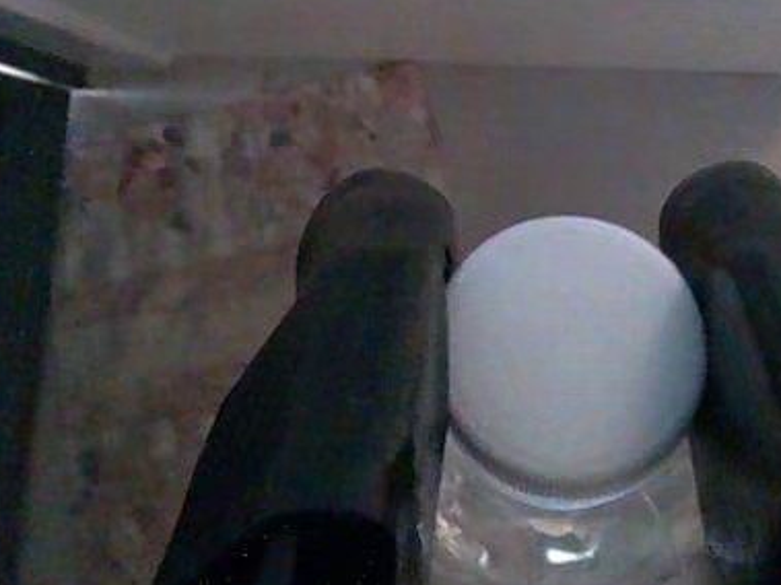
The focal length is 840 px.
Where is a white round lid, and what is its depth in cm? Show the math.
Position in the image: (573, 322)
Edges: (575, 217), (575, 493)
Size in pixels = 493 − 217 = 276 px
Physical size ≈ 2.7 cm
Depth = focal length × physical size ÷ size in pixels = 840 × 2.7 ÷ 276 = 8.2 cm
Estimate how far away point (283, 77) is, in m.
0.736
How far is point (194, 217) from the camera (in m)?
0.738
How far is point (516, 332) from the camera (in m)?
0.082
